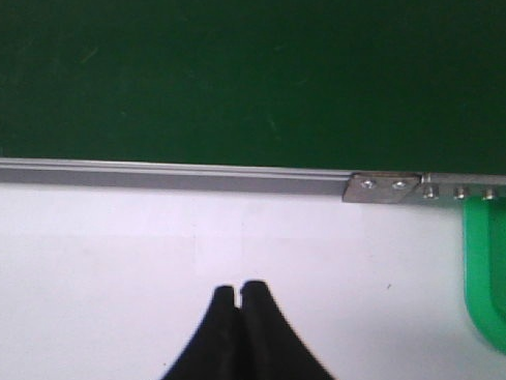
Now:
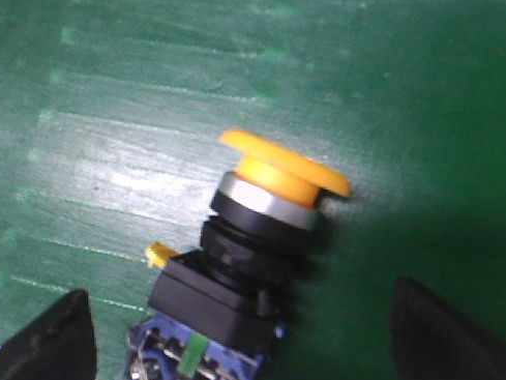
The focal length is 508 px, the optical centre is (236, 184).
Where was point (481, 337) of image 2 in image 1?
on the gripper
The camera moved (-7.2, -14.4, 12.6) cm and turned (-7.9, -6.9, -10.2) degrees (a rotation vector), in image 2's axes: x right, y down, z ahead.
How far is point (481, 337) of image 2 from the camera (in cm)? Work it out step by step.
In image 1: it moves with the camera, so can't triangulate
Depth ≈ 8.8 cm
